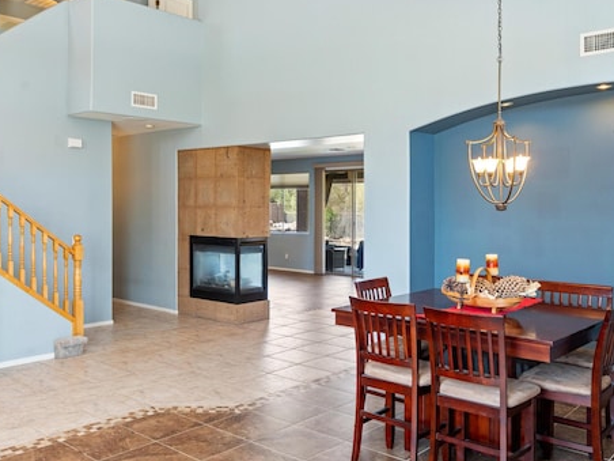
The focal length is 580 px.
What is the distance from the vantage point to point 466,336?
122 inches

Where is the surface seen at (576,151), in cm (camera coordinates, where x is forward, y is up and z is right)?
(543, 72, 242)

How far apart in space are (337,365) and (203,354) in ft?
4.56

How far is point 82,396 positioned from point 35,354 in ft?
4.26

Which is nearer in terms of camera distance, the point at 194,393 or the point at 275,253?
the point at 194,393

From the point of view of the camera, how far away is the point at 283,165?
13789mm

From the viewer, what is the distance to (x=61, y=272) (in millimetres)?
7075

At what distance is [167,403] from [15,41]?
4.62 metres

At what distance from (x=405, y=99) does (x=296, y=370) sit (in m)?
2.88

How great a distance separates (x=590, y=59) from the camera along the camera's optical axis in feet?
15.7

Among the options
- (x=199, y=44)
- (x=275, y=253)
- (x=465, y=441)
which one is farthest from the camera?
(x=275, y=253)

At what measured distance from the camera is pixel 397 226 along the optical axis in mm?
5999

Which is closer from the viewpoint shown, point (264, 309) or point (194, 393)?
point (194, 393)

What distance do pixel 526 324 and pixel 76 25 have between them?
6.01 meters

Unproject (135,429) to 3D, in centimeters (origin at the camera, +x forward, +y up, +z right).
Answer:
(401, -137, -119)

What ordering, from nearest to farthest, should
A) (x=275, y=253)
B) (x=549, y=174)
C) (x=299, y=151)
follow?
(x=549, y=174)
(x=299, y=151)
(x=275, y=253)

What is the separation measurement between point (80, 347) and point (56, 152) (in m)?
2.51

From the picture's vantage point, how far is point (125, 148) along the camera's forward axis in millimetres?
8878

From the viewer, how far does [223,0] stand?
7610 millimetres

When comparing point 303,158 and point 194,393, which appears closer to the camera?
point 194,393

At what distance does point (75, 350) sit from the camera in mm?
5826

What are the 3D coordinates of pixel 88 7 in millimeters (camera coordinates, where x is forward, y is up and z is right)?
(6597, 2625, -2567)

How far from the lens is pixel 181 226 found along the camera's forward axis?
8197 mm
